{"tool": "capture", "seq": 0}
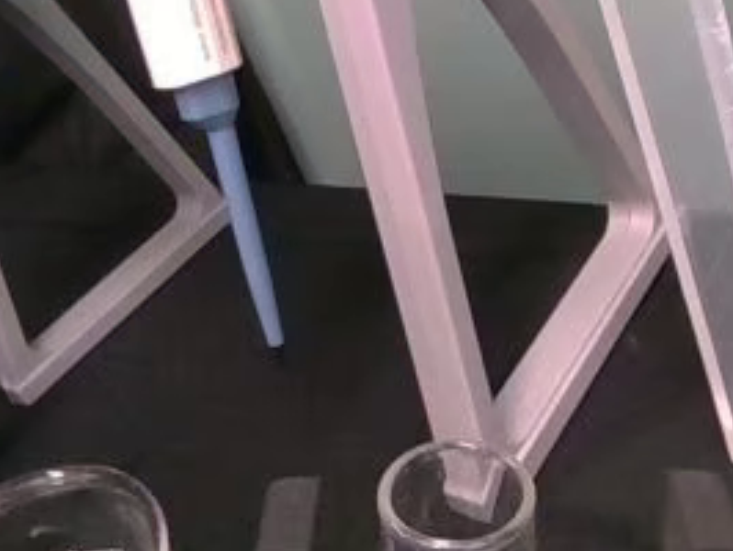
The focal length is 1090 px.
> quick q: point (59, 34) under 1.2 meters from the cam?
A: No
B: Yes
B
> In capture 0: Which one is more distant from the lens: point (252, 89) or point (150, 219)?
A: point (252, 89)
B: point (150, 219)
A
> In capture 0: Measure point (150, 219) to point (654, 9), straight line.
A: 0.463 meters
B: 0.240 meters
A
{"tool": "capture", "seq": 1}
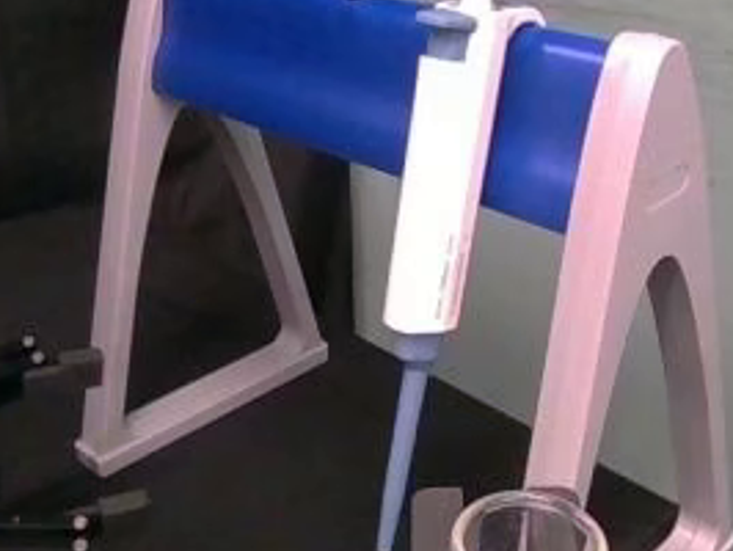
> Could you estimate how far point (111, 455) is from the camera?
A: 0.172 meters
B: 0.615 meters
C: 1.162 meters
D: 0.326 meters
B
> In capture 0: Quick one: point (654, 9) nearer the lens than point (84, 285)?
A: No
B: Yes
B
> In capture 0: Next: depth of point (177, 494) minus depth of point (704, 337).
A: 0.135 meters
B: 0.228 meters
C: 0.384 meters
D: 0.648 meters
A
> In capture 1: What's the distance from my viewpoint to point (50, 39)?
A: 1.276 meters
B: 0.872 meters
B
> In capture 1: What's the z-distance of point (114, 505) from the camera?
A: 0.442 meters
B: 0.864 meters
A
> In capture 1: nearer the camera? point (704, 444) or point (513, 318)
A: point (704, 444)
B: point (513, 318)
A
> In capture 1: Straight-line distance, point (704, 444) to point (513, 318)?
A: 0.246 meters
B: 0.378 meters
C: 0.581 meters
C
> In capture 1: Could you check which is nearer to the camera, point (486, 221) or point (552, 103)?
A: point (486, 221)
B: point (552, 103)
B
